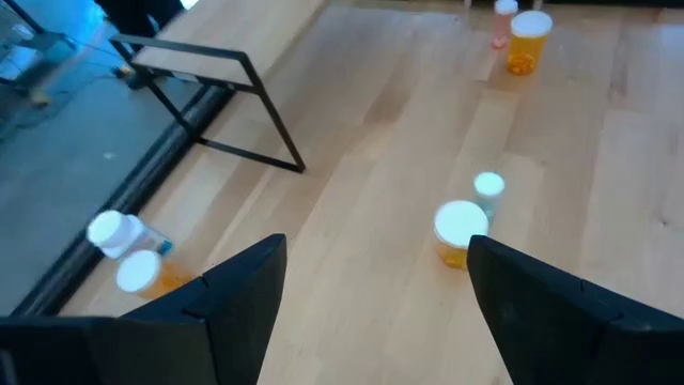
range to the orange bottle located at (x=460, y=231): 30.3 cm.
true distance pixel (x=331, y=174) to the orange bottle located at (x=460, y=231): 19.7 cm.
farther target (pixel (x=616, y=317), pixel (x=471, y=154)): Pixel (x=471, y=154).
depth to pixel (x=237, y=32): 40.3 cm.
